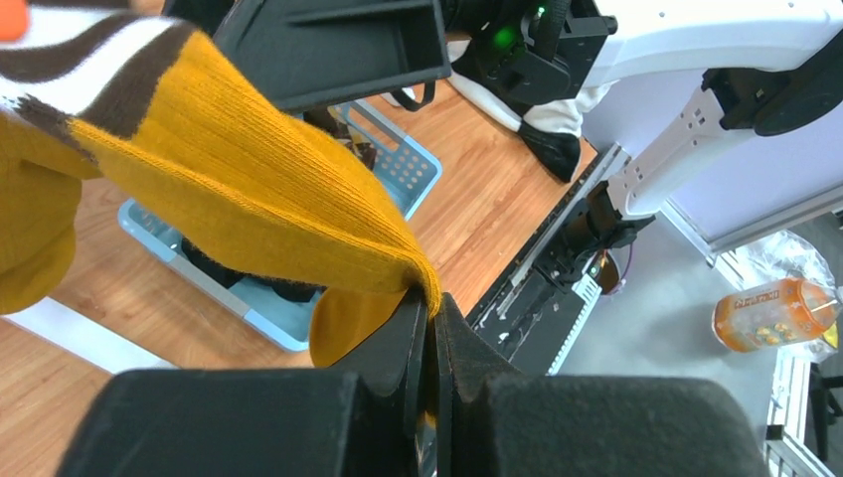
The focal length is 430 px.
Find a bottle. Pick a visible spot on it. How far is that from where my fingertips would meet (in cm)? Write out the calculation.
Where the fingertips would meet: at (426, 296), depth ≈ 14.9 cm
Bottle: at (773, 315), depth ≈ 68.4 cm
Forward = object depth − fingertip depth = 68.4 − 14.9 = 53.5 cm
Right of the fingertips ≈ 55.8 cm
Down from the fingertips ≈ 9.9 cm
Total distance = √(forward² + right² + down²) = √(53.5² + 55.8² + 9.9²) = 77.9 cm
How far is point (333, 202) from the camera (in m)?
0.125
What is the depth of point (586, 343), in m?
0.640
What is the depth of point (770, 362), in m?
0.815
